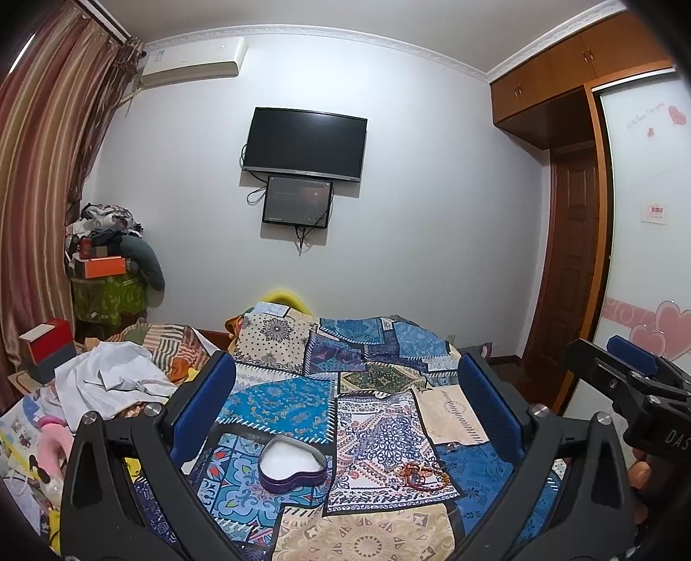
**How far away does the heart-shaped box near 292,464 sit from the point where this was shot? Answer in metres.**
0.311 m

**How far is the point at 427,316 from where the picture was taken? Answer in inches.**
73.0 in

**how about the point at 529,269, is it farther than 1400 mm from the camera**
yes

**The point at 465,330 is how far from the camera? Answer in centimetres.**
193.1 cm

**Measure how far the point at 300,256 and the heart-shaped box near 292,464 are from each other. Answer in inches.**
55.7 in

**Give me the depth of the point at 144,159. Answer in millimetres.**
1350 mm

